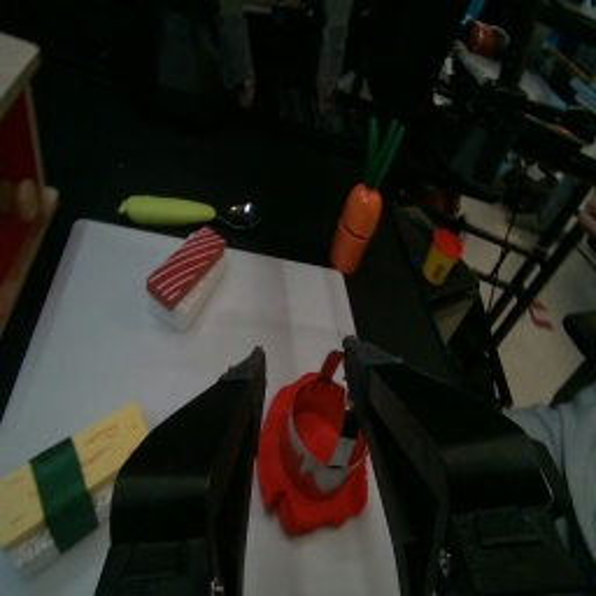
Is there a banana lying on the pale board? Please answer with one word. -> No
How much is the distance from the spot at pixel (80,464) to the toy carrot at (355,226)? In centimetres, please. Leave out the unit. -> 29.2
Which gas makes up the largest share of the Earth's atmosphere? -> Nitrogen
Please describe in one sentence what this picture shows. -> A black two-fingered gripper is positioned over a pale board holding toy sushi pieces and a flattened red mass with a cutter in it, with further toys and a cluttered room beyond.
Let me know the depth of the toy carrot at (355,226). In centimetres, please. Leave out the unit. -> 38.9
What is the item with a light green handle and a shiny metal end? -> It is a spoon.
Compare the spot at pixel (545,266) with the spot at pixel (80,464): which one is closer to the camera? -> spot at pixel (80,464)
